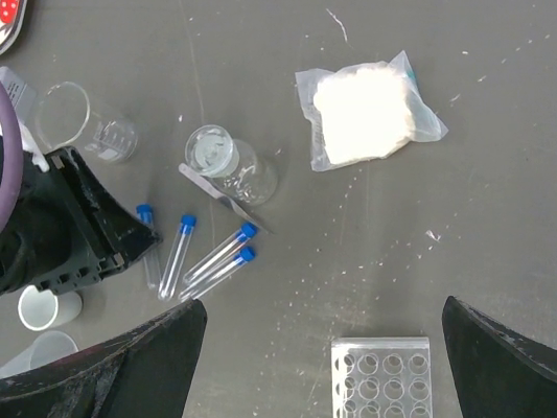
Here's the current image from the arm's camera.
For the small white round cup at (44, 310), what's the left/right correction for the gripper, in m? 0.273 m to the left.
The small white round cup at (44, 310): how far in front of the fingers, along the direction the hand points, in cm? It's 12.7 cm.
